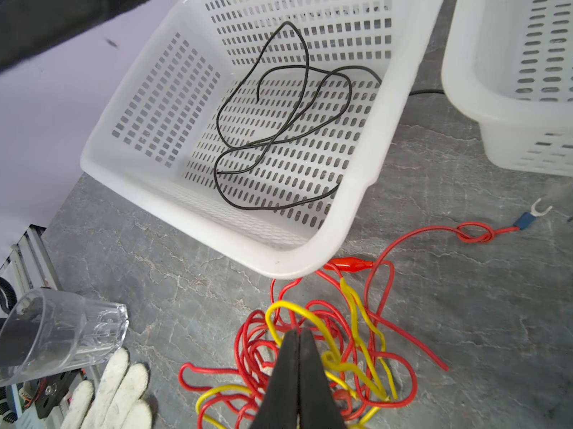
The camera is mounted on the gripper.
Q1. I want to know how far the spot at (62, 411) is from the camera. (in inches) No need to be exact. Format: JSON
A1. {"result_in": 13}

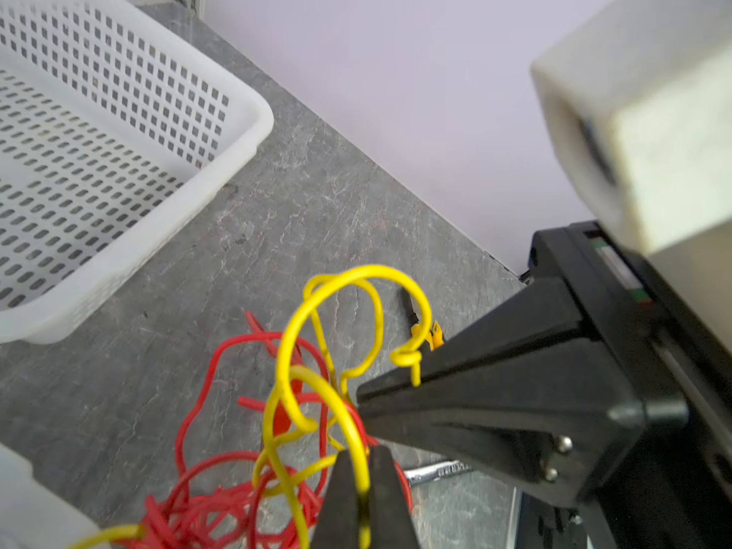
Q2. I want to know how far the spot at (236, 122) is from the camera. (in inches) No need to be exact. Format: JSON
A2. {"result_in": 12}

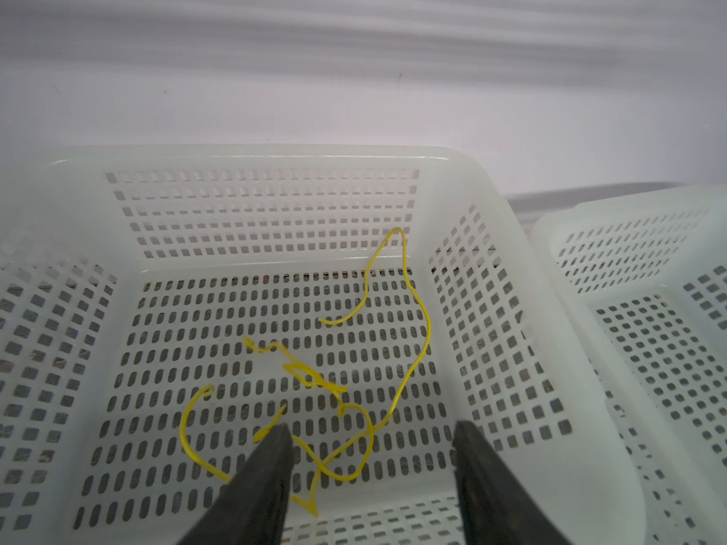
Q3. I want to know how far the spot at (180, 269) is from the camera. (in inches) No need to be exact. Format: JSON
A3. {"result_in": 11}

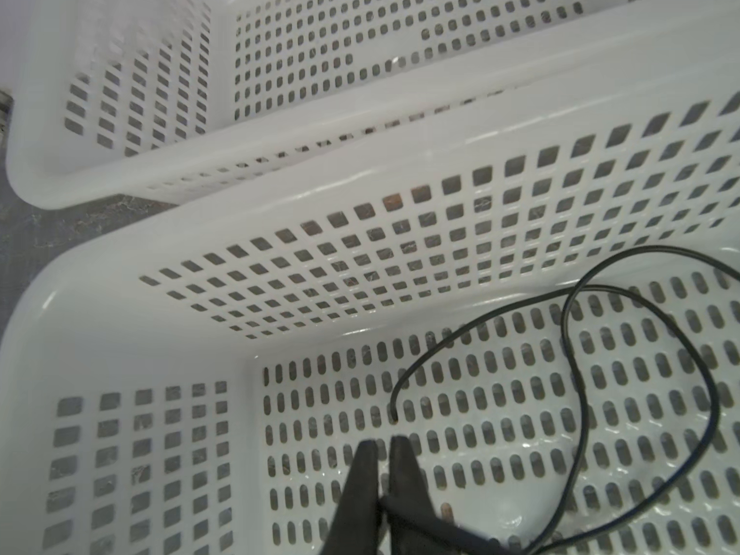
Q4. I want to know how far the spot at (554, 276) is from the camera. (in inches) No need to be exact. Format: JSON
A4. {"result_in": 7}

